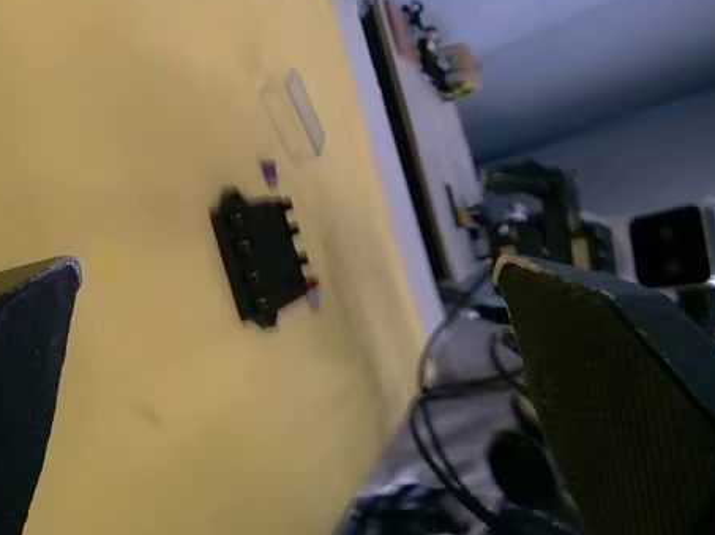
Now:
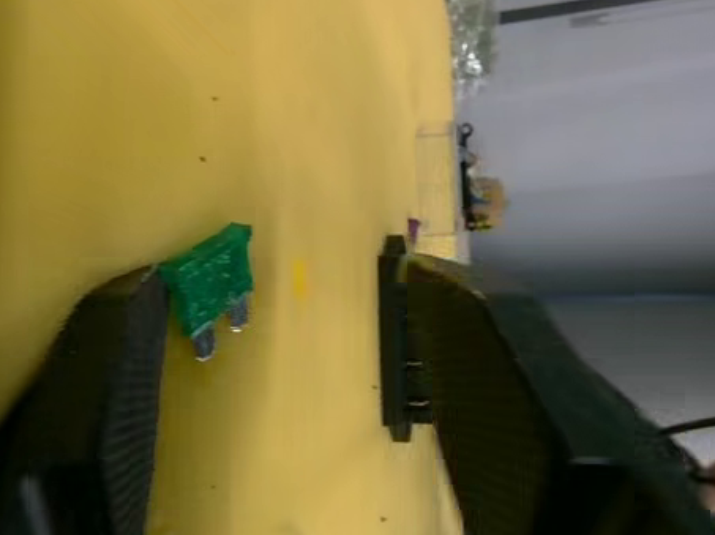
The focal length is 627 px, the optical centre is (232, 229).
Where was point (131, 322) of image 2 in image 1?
on the gripper
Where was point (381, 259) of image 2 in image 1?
[214, 214]
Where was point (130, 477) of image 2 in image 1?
on the gripper
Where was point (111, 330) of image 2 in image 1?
on the gripper
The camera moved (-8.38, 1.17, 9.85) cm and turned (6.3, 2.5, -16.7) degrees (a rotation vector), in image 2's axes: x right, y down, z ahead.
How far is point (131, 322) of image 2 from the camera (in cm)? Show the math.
Match in image 1: it moves with the camera, so can't triangulate
Estimated depth: about 7.0 cm
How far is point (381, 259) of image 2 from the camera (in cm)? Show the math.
Match in image 1: (214, 214)
Lens distortion: small
With the camera's turn undone = (214, 214) rotated by (-6.3, -2.5, 16.7) degrees = (182, 274)
Shift in x = 182 - 381 = -199 px
Pixels from centre = 182 - 232 = -50 px
Depth = (focal length * move right - pixels from centre * move ahead) / shift = (627 * (-8.38) - (-50) * 9.85) / (-199) = (-5254.26 - (-492.5)) / (-199) = -4761.76 / (-199) = 23.9 cm
